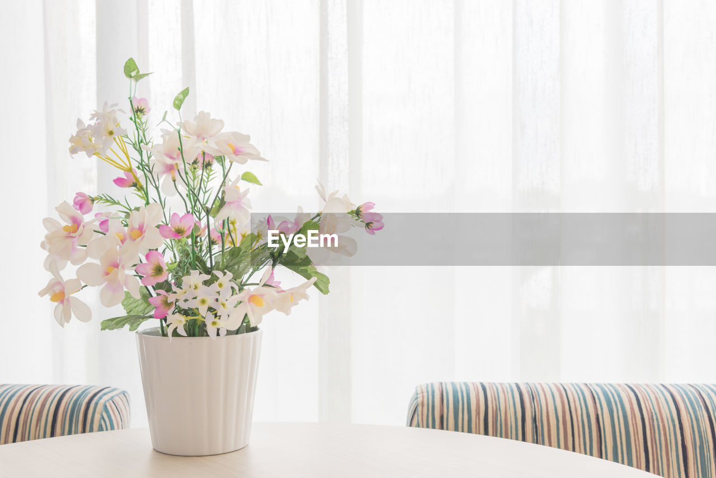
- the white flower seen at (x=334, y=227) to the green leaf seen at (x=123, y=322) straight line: 23.4 centimeters.
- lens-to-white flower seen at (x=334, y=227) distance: 80.5 centimeters.
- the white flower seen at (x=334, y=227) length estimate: 6.9 centimeters.
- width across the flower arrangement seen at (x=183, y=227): 30.0 centimeters.
